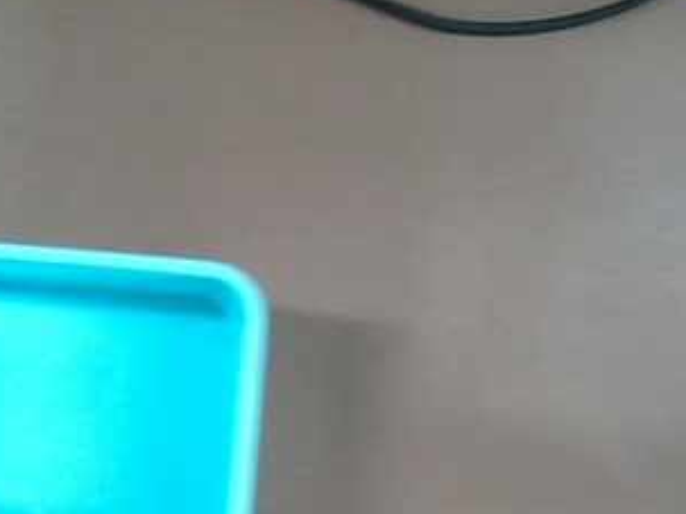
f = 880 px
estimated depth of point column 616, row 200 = 35.5 cm
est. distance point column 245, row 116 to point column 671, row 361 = 19.2 cm
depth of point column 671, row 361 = 35.5 cm
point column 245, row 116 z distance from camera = 33.6 cm
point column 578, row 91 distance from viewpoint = 35.4 cm
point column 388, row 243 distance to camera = 34.1 cm
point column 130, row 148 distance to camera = 33.0 cm
